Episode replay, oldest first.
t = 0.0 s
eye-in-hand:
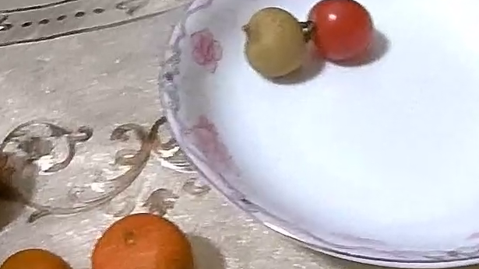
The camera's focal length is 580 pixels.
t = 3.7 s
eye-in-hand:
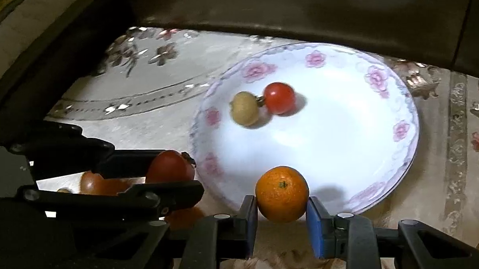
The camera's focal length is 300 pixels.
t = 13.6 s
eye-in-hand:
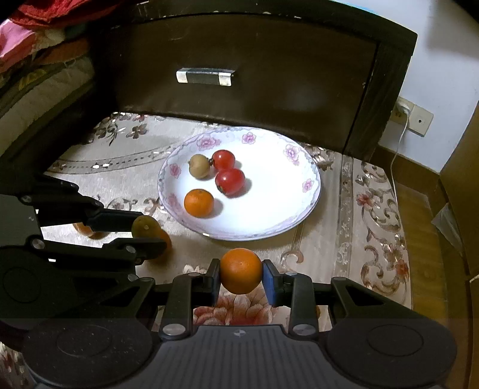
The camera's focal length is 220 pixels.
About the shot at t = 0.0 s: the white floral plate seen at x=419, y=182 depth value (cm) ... 21
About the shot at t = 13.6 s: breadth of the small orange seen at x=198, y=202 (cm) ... 3
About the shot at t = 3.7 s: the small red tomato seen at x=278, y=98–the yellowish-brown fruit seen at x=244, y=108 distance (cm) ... 3
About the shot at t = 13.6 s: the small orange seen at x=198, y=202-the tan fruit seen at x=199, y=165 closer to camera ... small orange
